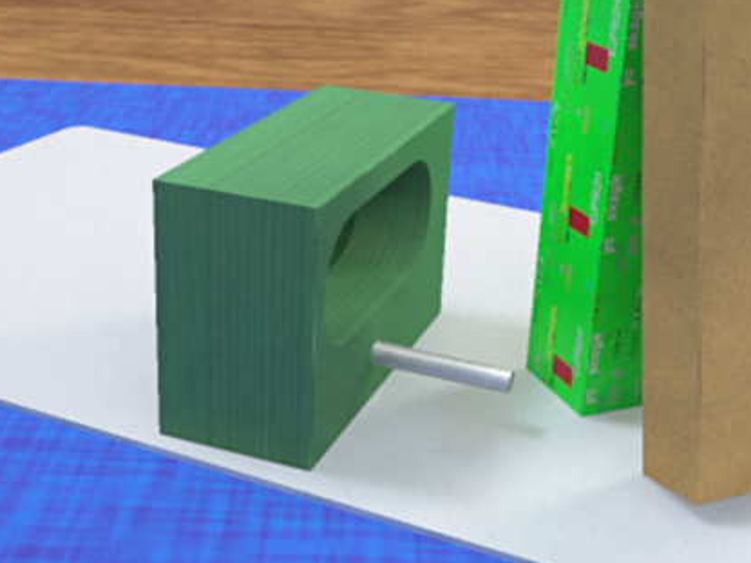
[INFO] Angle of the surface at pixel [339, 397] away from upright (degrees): 0
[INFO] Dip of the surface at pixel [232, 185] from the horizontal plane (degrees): 2
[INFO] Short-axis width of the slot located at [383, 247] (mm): 42
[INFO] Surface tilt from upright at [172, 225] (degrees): 0
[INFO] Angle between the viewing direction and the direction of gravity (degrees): 66
